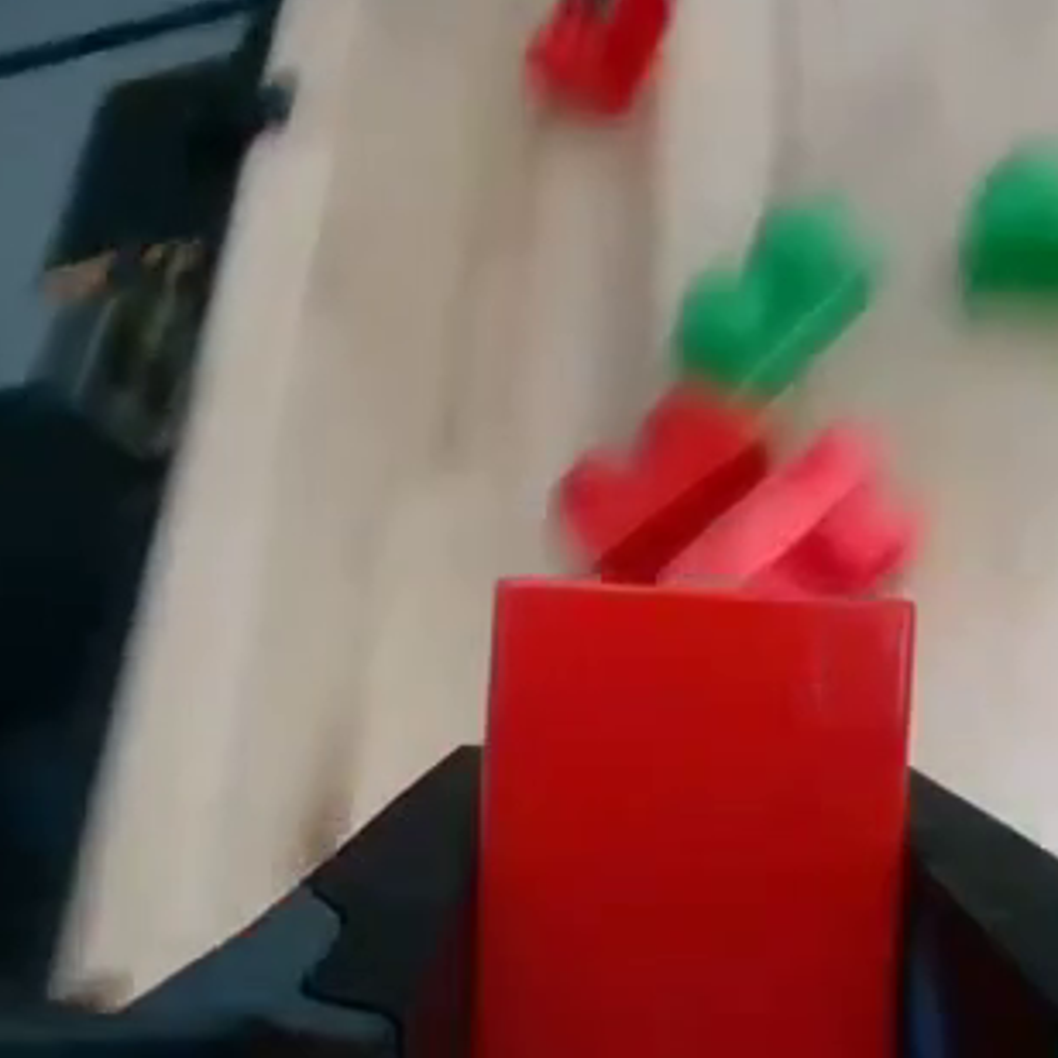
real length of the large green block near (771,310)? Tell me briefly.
Roughly 6.3 cm.
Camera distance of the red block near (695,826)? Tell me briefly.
Around 8.4 cm.
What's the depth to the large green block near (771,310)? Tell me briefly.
Approximately 32.8 cm.
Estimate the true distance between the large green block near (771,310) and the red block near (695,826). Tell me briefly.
About 26.9 cm, straight-line.
